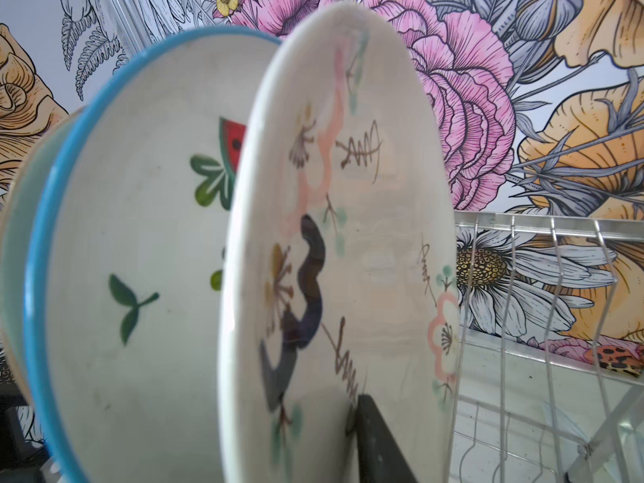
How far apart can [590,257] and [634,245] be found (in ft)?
0.133

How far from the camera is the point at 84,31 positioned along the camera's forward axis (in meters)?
0.512

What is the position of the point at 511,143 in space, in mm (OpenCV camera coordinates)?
(234, -112, 338)

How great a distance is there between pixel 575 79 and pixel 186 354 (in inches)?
16.04

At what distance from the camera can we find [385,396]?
12.4cm

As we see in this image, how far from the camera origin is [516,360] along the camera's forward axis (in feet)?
1.446

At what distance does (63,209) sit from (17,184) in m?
0.056

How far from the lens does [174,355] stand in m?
0.085

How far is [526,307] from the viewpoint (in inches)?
17.12

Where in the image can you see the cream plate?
(343, 250)

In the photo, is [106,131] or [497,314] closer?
[106,131]

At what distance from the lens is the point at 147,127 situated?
79mm

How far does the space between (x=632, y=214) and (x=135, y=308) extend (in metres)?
0.471

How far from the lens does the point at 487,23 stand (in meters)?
0.299

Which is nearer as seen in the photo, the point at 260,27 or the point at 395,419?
the point at 395,419

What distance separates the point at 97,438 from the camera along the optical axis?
64 mm

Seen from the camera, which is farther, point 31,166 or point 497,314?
point 497,314

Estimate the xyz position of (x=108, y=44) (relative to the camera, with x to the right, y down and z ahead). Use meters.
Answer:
(-0.409, -0.352, 0.542)
